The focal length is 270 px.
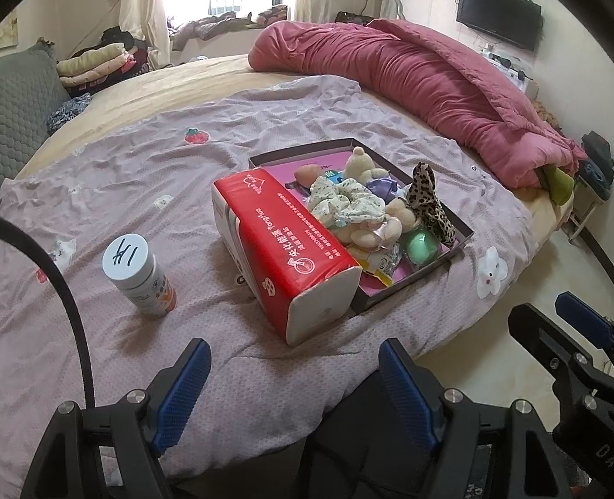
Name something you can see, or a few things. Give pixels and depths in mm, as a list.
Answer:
- white-capped bottle (141, 275): 199 mm
- floral scrunchie (346, 201): 276 mm
- red tissue pack (285, 247): 224 mm
- leopard-print cloth (429, 206): 297 mm
- shallow dark box (407, 281): 285 mm

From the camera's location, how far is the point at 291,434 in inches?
9.29

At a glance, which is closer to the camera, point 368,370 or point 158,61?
point 368,370

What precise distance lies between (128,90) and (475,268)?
157.7 cm

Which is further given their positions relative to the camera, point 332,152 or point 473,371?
point 473,371

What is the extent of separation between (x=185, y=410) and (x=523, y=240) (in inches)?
23.70

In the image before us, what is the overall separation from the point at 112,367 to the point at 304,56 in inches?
47.29

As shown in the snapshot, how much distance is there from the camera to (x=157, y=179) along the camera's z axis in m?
0.429

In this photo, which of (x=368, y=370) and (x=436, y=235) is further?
(x=436, y=235)

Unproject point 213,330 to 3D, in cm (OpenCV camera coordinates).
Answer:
(-9.5, 8.2, 25.3)

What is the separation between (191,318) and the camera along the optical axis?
0.858 feet

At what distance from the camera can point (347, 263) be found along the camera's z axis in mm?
218

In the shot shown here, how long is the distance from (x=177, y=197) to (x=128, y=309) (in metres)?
0.202

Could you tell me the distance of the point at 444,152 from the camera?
542 mm

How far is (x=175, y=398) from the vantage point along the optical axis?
0.237 feet

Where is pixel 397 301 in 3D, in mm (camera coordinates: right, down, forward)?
(105, 58, 292)

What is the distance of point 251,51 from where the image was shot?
0.995 meters

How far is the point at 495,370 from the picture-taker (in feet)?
2.268
